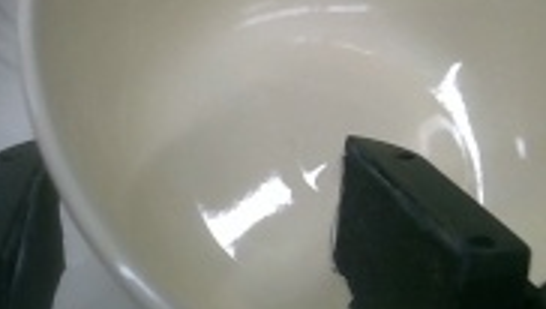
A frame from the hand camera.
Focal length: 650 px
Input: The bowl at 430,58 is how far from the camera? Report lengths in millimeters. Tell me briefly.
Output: The camera is 146 mm from the bowl at 430,58.
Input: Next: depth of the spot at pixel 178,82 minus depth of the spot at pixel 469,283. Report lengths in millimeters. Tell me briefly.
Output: 54 mm more distance.
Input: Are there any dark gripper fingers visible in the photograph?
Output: Yes, there are.
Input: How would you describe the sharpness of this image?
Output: The image is rather soft and slightly blurry, with little fine detail.
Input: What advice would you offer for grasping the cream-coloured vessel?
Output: It would be advisable to grip it gently by the rim, as its smooth surface may be slippery or breakable.
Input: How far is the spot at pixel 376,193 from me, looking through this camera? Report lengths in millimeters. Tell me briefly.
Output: Estimated at 87 mm.
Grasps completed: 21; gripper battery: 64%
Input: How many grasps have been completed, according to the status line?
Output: According to the status line, 21 grasps have been completed.
